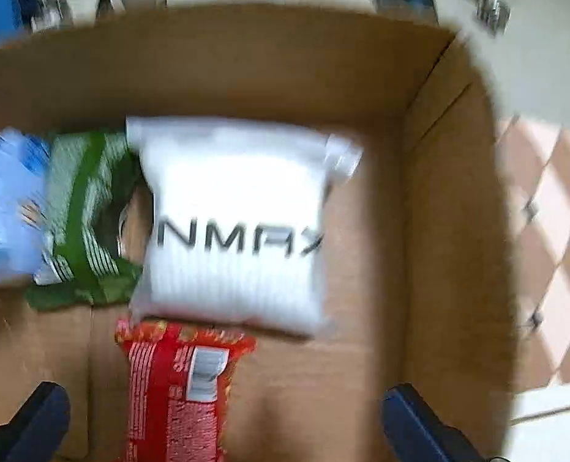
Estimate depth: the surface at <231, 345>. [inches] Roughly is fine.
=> 7
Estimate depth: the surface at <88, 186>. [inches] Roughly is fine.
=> 7
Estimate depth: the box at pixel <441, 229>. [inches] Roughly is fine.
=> 7
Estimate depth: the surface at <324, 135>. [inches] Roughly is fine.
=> 9
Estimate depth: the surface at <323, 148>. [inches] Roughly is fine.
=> 7
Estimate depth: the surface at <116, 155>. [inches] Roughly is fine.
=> 7
